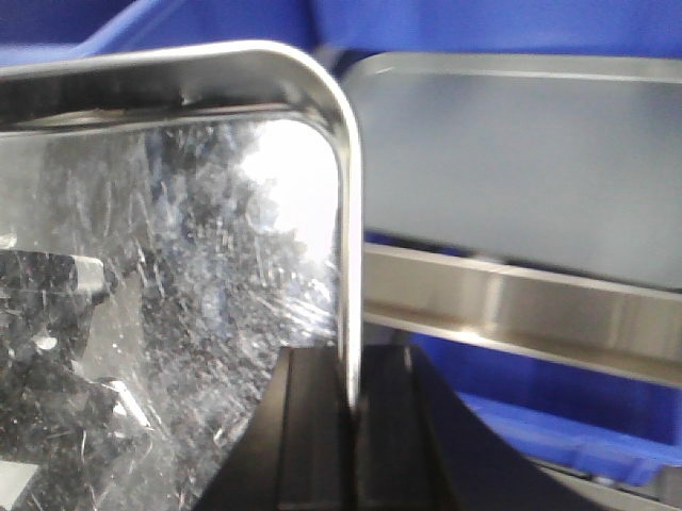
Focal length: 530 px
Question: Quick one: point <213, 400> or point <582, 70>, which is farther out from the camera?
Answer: Point <582, 70>.

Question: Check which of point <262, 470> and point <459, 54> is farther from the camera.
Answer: Point <459, 54>.

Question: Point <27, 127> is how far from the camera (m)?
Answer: 0.148 metres.

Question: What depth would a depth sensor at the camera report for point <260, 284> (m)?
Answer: 0.125 metres.

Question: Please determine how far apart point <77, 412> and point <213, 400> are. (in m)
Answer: 0.040 metres.

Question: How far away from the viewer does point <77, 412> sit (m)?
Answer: 0.139 metres.

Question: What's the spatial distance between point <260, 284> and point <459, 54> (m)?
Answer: 0.390 metres.

